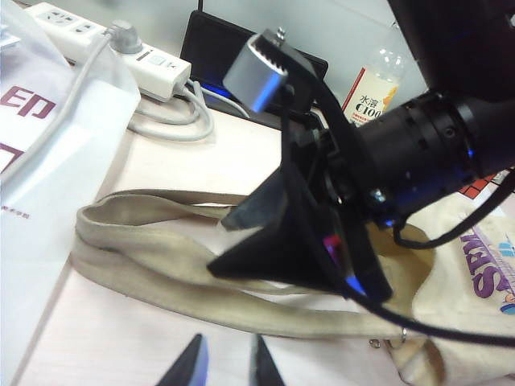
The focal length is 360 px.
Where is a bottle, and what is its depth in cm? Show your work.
Pixel: (374, 88)
Opposite edges: (363, 67), (397, 85)
Apparent span = √((397 − 363)² + (85 − 67)²) = 38 px
Actual span ≈ 6.1 cm
Depth = focal length × actual span / apparent span = 360 × 6.1 / 38 = 57.8 cm
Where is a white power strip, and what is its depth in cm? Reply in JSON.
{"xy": [159, 72], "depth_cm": 42.4}
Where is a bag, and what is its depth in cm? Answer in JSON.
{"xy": [133, 255], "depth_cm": 22.6}
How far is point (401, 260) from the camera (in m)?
0.341
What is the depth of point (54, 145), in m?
0.282
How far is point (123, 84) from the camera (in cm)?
39.6
